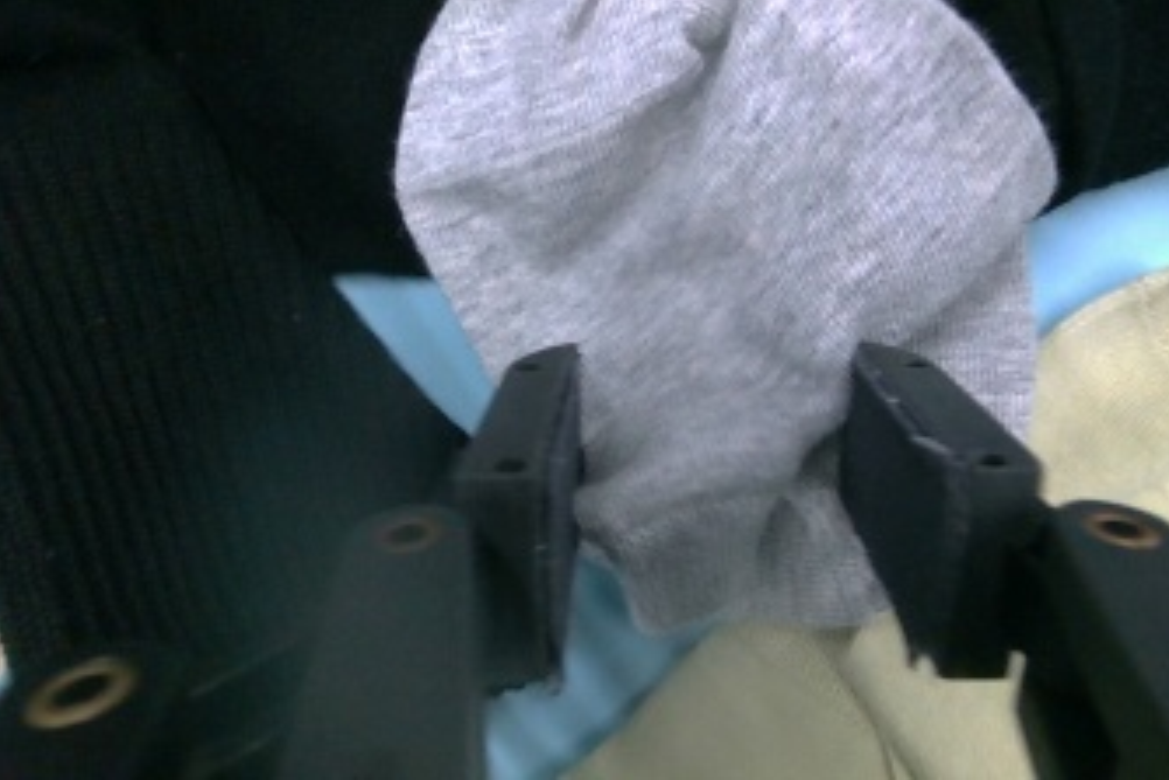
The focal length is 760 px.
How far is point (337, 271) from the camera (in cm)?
12.2
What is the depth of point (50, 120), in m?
0.104
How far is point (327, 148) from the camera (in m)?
0.118
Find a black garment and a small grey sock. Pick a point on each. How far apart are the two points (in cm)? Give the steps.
Black garment: pixel (176, 417), depth ≈ 10.3 cm
Small grey sock: pixel (726, 162), depth ≈ 10.6 cm
Offset in the image plane ≈ 8.3 cm
Depth offset = 10.6 − 10.3 = 0.3 cm
Distance = √(offset in the image plane² + depth offset²) = √(8.3² + 0.3²) = 8.3 cm
